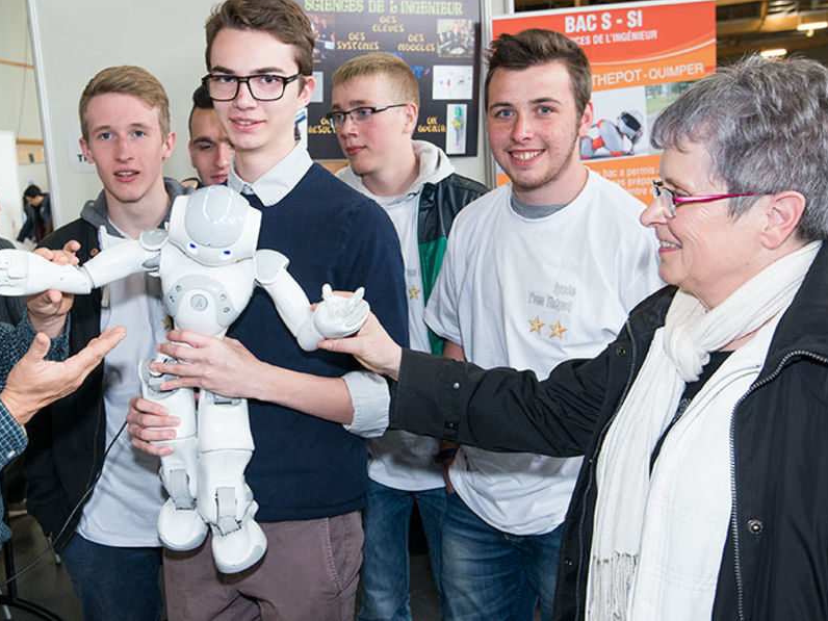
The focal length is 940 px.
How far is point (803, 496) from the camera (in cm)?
105.7
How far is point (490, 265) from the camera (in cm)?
173.1
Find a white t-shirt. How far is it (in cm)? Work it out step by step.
Pixel: (538, 321)
Edges: (492, 525), (591, 174)
Apparent size = √((591 - 492)² + (525 - 174)²) = 365 px
Real size ≈ 64.2 cm
Distance = focal length · real size / apparent size = 940 · 64.2 / 365 = 165.3 cm
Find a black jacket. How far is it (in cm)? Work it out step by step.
Pixel: (68, 417)
Edges: (56, 548), (88, 224)
Apparent size = √((88 - 56)² + (548 - 224)²) = 326 px
Real size ≈ 57.2 cm
Distance = focal length · real size / apparent size = 940 · 57.2 / 326 = 164.9 cm
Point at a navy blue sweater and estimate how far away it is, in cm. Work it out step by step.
Pixel: (343, 263)
Edges: (294, 519), (333, 179)
Apparent size = √((333 - 294)² + (519 - 179)²) = 342 px
Real size ≈ 51.0 cm
Distance = focal length · real size / apparent size = 940 · 51.0 / 342 = 140.2 cm
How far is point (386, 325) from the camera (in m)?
1.418
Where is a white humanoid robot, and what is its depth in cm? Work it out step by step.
Pixel: (205, 306)
Edges: (177, 198), (243, 570)
Apparent size = √((243 - 177)² + (570 - 198)²) = 378 px
Real size ≈ 54.5 cm
Distance = focal length · real size / apparent size = 940 · 54.5 / 378 = 135.5 cm
